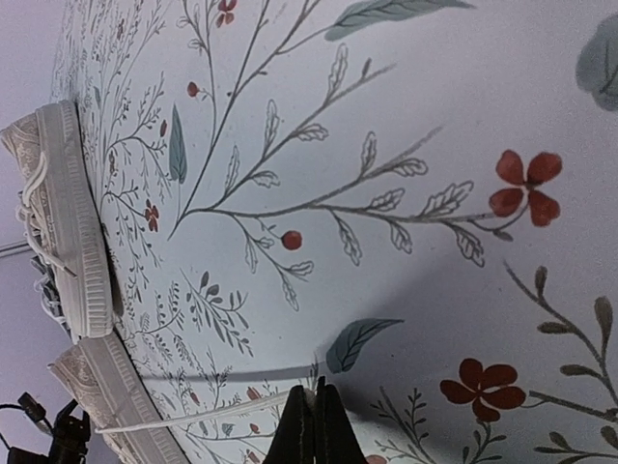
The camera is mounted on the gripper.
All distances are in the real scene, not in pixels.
How far is pixel <440, 334> from pixel <126, 87>? -> Somewhere around 7.8 inches.
Is pixel <440, 334> less than 3.5 inches out from the lens? True or false? -> true
Please report the distance between the lens and pixel <187, 108>. -> About 4.6 inches.
